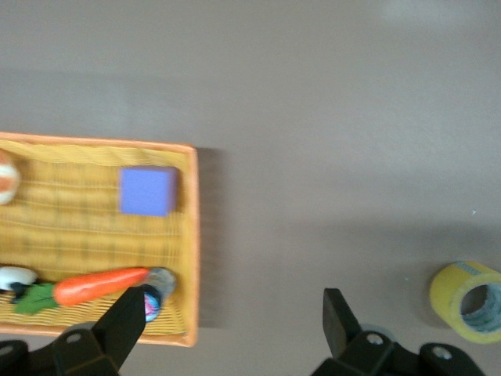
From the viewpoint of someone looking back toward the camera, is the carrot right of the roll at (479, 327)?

Yes

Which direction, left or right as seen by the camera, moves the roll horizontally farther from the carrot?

Right

